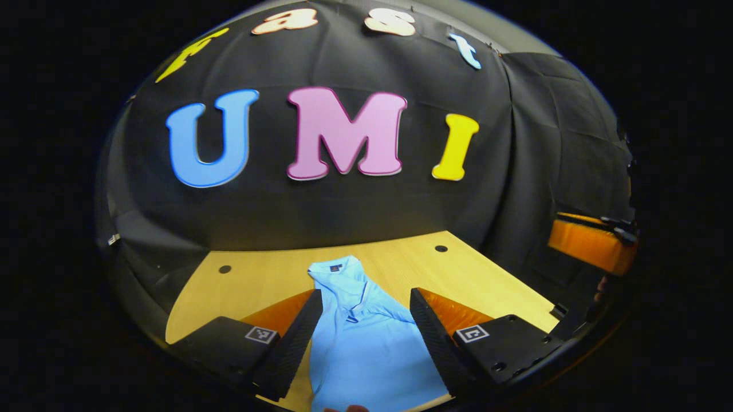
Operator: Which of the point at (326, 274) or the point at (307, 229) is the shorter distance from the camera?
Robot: the point at (326, 274)
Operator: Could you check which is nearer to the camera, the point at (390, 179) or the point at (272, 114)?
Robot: the point at (272, 114)
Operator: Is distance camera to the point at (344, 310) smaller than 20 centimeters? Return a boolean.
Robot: false
